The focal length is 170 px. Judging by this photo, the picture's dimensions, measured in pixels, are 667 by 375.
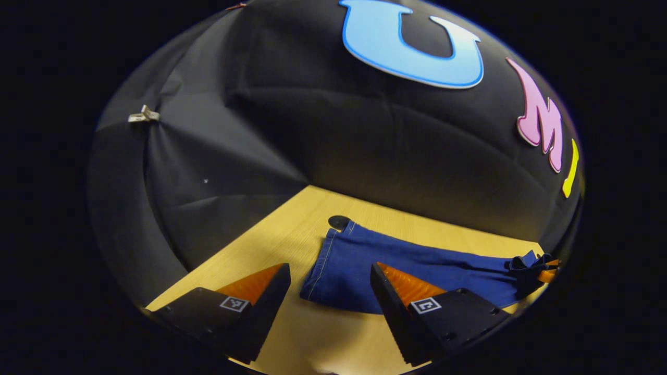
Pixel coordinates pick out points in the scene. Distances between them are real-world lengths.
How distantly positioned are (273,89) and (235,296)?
409 mm

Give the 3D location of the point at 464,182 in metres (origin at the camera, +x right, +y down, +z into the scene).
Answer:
(0.303, -0.021, 0.297)

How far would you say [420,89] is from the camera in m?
0.21

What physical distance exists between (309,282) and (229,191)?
35.4cm

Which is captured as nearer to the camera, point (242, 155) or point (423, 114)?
point (423, 114)

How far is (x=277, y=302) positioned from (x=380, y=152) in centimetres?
33.6

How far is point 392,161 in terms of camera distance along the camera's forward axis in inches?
13.34

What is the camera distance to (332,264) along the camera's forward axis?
24.3cm

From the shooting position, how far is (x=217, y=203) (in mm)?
388

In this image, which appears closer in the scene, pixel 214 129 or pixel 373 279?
pixel 373 279

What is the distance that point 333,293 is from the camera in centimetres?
19.3

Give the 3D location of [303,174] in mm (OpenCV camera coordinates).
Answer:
(-85, -52, 462)

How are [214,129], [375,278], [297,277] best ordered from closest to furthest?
[375,278] < [297,277] < [214,129]

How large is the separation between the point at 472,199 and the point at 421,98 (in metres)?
0.30

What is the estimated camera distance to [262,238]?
0.28 m

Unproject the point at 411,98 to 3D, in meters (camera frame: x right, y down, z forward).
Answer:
(0.141, -0.187, 0.232)

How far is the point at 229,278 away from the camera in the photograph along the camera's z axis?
184 mm

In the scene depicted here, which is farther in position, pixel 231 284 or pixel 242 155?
pixel 242 155

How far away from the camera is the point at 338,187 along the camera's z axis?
0.45 meters

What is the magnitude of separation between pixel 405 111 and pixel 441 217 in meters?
0.33

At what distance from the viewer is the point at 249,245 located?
260 millimetres

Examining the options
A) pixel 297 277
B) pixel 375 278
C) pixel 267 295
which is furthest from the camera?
pixel 297 277

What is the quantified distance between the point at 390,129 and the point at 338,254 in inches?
10.97
